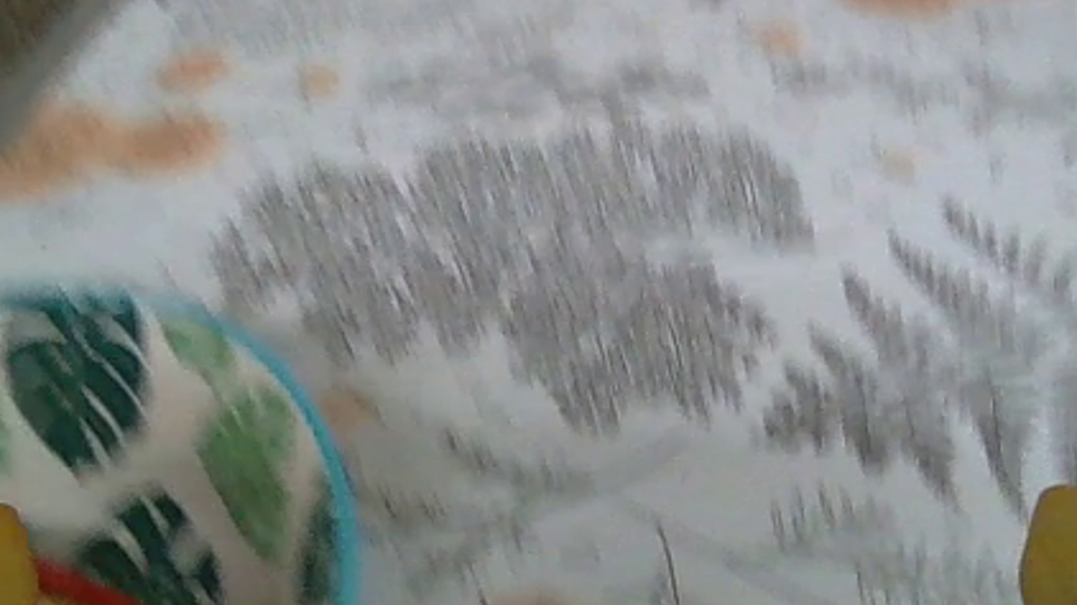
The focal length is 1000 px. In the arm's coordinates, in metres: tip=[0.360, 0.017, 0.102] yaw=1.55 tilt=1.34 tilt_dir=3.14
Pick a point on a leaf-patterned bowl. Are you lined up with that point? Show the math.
Leaf-patterned bowl: pixel (65, 425)
Going straight down, the gripper lands: below the image
Error right in the image ≈ -0.088 m
Error up in the image ≈ 0.062 m
Image right, in the arm's axes = (cos(yaw), sin(yaw)) = (cos(1.55), sin(1.55)) = (0.021, 1.000)
Image up, in the arm's axes = (-sin(yaw), cos(yaw)) = (-1.000, 0.021)
Move = error right × image right + error up × image up = -0.088 × (0.021, 1.000) + 0.062 × (-1.000, 0.021) = (-0.064, -0.087) m
New position = tip + move = (0.360, 0.017) + (-0.064, -0.087) = (0.296, -0.070) m
Distance to move = √((-0.064)² + (-0.087)²) = 0.108 m
Lined up (within 0.02 m)? 0.108 ≥ 0.02, so no
